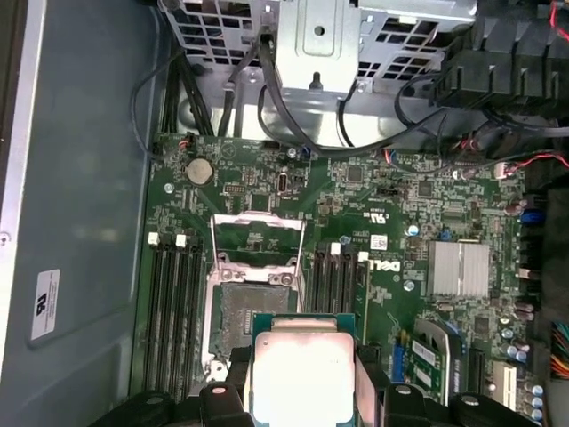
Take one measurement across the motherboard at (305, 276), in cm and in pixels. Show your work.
Actual size ≈ 30.0 cm
Edges: (141, 264), (517, 293)
Size in pixels = √((517 − 141)² + (293 − 264)²) = 377 px
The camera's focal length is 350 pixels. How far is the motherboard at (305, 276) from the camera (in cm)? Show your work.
Depth = focal length × actual size ÷ size in pixels = 350 × 30.0 ÷ 377 = 27.9 cm
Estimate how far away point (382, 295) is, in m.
0.278
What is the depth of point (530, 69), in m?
0.215
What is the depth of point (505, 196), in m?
0.287
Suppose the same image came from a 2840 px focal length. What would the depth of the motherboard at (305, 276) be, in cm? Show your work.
Depth = focal length × actual size ÷ size in pixels = 2840 × 30.0 ÷ 377 = 226.0 cm
